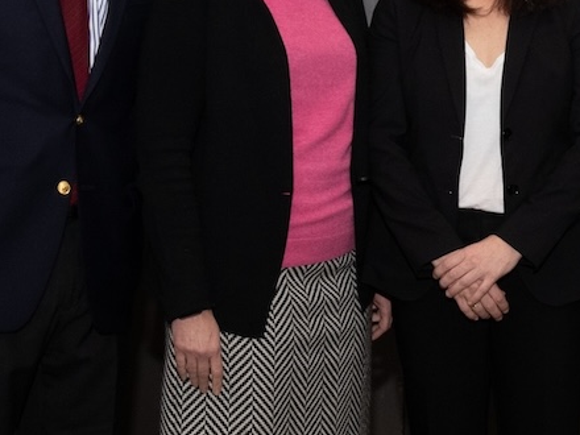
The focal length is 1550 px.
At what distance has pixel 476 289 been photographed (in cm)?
314

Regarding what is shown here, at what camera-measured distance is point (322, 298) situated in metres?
3.31

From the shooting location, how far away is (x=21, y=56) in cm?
320

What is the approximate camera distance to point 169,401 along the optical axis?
333cm

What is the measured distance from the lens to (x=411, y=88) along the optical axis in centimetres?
326

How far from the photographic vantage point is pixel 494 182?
3.21 m

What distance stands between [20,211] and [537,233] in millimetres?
1049

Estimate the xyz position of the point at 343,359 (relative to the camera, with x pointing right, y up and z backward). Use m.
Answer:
(0.12, -0.31, -3.39)

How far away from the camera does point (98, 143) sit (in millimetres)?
3268

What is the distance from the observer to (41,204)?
324 cm

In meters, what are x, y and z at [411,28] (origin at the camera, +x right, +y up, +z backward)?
(0.26, 0.40, -3.28)

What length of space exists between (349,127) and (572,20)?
0.53 metres

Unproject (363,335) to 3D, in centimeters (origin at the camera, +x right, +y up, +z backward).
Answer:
(16, -26, -347)

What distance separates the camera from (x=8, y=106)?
3.21m
